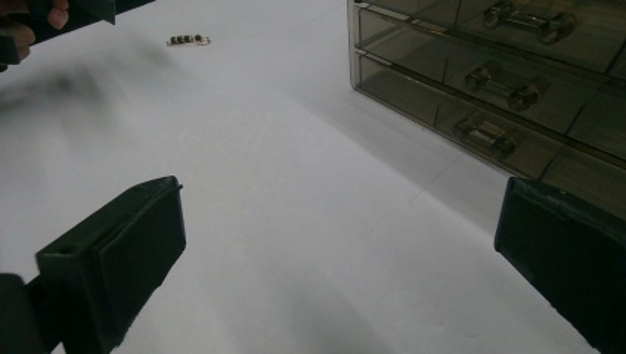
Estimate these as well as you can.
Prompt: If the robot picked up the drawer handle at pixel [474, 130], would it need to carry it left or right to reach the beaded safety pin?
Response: left

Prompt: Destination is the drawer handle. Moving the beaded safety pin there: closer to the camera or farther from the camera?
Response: closer

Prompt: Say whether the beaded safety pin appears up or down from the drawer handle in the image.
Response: up

